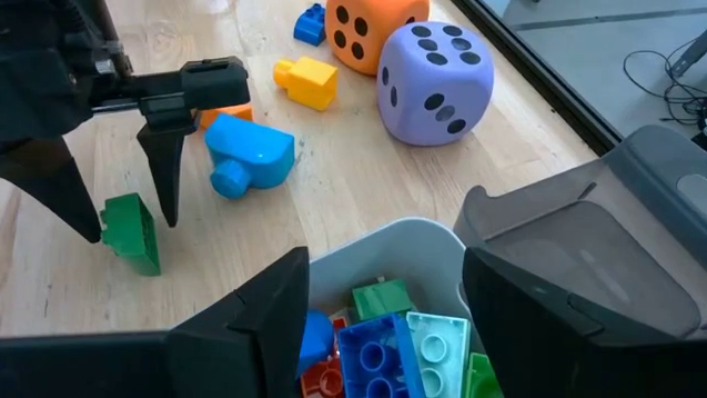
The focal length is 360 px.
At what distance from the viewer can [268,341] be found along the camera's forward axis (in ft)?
0.224

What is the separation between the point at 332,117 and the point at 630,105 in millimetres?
2190

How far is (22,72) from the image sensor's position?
130mm

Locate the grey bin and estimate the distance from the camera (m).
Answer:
(436, 237), 0.191 m

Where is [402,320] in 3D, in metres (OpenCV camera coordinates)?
(0.023, 0.058, 0.169)

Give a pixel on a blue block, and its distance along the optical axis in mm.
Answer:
(250, 152), 261 mm

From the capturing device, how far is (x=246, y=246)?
25.1 centimetres

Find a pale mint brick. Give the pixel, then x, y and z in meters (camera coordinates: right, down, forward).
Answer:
[441,337], at (0.043, 0.067, 0.173)

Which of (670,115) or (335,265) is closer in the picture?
(335,265)

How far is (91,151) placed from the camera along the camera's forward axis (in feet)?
0.932

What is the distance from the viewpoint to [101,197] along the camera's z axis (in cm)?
26.2

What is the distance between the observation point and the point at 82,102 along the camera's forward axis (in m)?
0.170

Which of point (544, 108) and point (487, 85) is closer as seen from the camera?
point (487, 85)

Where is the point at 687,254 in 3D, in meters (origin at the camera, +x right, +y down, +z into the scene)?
(0.257, 0.042, 0.273)

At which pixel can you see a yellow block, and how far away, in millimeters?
[306, 79], 319 millimeters

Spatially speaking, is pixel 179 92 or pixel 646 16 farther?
pixel 646 16

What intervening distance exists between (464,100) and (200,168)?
21.8cm

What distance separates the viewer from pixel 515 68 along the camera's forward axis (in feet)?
1.371

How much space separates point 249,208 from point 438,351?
169 millimetres

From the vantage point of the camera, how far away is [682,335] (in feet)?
0.806

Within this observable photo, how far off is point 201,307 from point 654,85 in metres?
2.631
